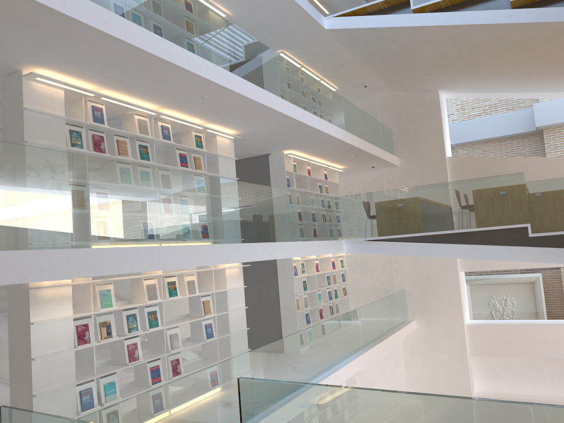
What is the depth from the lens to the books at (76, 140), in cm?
525.2
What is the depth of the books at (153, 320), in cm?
595.2
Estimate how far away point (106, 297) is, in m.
5.34
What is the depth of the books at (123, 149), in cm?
582.5
